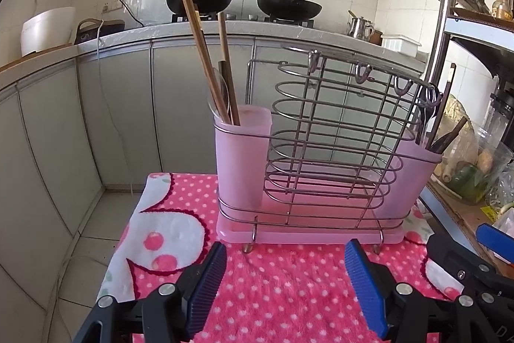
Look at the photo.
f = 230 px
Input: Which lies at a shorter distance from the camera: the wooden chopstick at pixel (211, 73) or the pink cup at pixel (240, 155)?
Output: wooden chopstick
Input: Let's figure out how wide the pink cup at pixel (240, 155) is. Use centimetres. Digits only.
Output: 5.3
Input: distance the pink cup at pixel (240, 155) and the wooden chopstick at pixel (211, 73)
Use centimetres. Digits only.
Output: 8.4
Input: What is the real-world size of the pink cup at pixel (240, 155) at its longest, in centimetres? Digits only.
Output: 13.3
